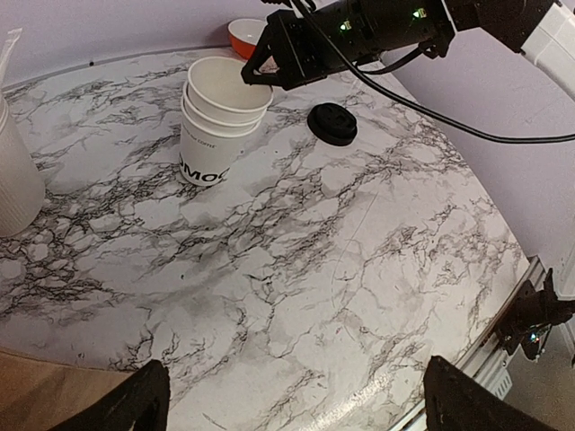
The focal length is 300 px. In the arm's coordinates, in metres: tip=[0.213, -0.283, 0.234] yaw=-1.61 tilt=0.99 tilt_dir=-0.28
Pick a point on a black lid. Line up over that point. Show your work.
Black lid: at (332, 123)
Where the gripper would land: (222, 376)
Error right in the picture ≈ 0.138 m
Error up in the picture ≈ 0.377 m
Picture right, in the arm's axes = (cos(yaw), sin(yaw)) = (cos(-1.61), sin(-1.61)) = (-0.039, -0.999)
Picture up, in the arm's axes = (-sin(yaw), cos(yaw)) = (0.999, -0.039)
Move = error right * picture right + error up * picture up = 0.138 * (-0.039, -0.999) + 0.377 * (0.999, -0.039) = (0.371, -0.153) m
Goal = tip + move = (0.213, -0.283) + (0.371, -0.153) = (0.584, -0.436) m
Length of the move = sqrt(0.371^2 + (-0.153)^2) = 0.401 m
Lined up before moving (within 0.02 m)? 0.401 >= 0.02, so no
